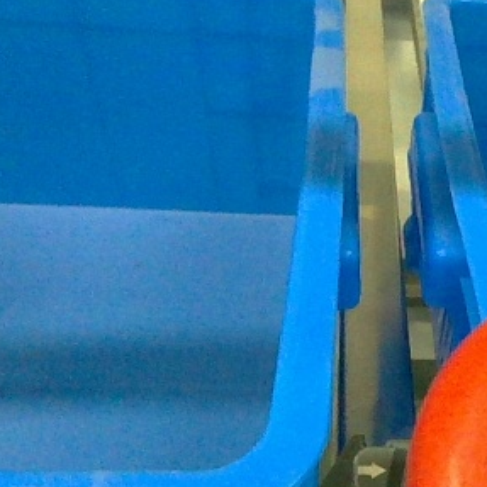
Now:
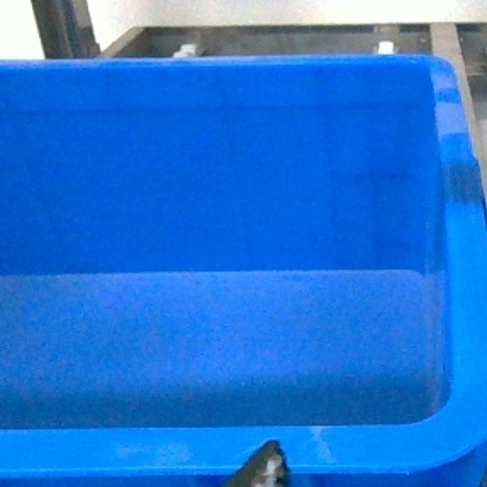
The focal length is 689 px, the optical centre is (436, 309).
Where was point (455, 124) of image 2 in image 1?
[332, 77]
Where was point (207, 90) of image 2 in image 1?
[56, 3]
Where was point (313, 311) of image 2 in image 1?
[184, 258]
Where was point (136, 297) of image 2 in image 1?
out of view
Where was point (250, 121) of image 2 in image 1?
[109, 43]
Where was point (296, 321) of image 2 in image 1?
[164, 269]
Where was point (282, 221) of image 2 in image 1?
[151, 157]
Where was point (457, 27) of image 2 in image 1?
out of view
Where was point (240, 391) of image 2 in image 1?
[95, 347]
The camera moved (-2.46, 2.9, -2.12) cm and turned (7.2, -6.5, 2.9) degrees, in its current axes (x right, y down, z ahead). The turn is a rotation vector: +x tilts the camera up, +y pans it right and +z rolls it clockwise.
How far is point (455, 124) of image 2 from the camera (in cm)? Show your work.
Match in image 1: (332, 77)
Lens distortion: small
Without the rotation = (332, 77) rotated by (-7.2, 6.5, -2.9) degrees = (404, 175)
Shift in x = 404 - 455 = -51 px
Pixels from centre = 404 - 436 = -32 px
Depth = (focal length * move right - pixels from centre * move ahead) / shift = (689 * (-2.46) - (-32) * (-2.12)) / (-51) = (-1694.94 - 67.84) / (-51) = -1762.78 / (-51) = 34.6 cm
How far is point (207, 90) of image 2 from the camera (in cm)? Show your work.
Match in image 1: (56, 3)
Lens distortion: too large to triangulate
Depth by eye ~ 42.2 cm
